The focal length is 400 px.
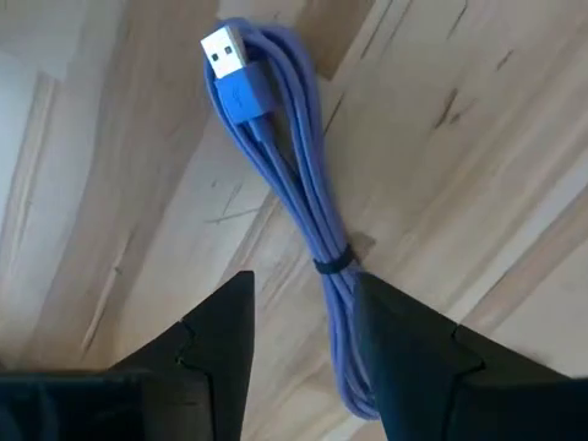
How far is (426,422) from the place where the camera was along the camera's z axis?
6.6 cm

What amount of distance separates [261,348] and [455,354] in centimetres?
11.9

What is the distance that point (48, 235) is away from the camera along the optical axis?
0.534 ft

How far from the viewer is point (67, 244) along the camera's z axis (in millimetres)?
163

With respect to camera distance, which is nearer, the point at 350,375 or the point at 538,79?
the point at 538,79

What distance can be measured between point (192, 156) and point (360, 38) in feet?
0.23

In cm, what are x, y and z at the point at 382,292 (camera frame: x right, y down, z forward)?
(2.0, 1.6, 9.1)

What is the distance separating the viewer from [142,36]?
135 mm

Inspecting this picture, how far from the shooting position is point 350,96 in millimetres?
136

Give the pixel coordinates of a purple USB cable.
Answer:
[293, 161]

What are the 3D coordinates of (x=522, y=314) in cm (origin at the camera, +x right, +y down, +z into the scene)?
(8.6, 3.5, 15.5)

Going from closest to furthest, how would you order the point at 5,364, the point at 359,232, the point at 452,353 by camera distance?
the point at 452,353, the point at 359,232, the point at 5,364

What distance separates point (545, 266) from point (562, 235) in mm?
12

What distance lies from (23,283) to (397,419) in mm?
172

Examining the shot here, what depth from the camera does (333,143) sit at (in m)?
0.14

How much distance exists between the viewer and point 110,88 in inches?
5.57

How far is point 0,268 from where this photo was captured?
0.17 meters

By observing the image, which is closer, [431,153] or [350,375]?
[431,153]
